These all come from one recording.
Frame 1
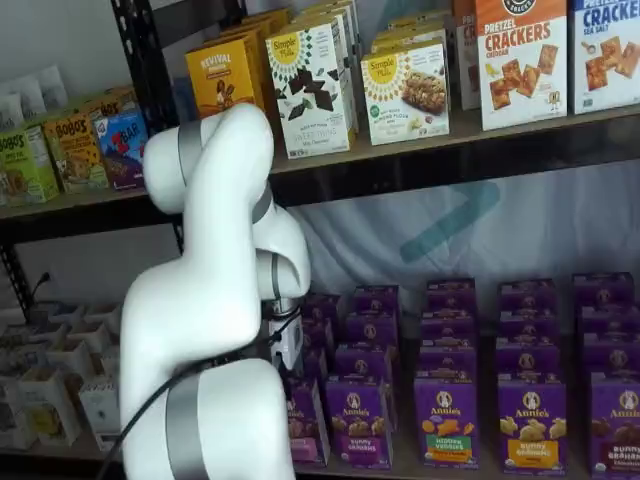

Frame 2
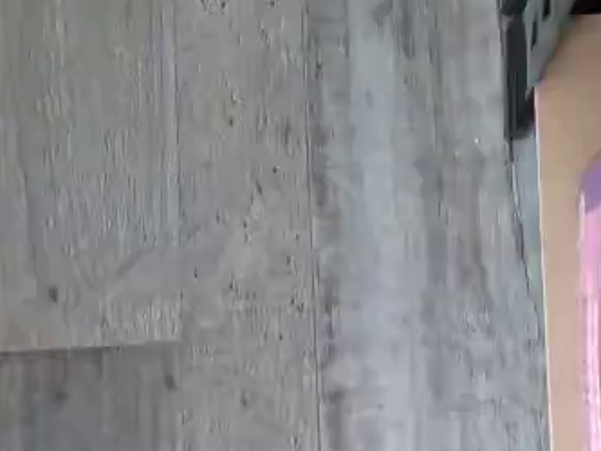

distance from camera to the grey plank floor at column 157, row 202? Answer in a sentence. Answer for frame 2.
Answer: The depth is 47.2 cm.
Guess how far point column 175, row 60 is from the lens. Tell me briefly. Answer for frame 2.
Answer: 47.8 cm, roughly.
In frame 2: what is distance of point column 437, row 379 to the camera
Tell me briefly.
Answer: About 45.2 cm.
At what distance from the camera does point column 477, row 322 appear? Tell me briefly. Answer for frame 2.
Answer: Around 45.3 cm.
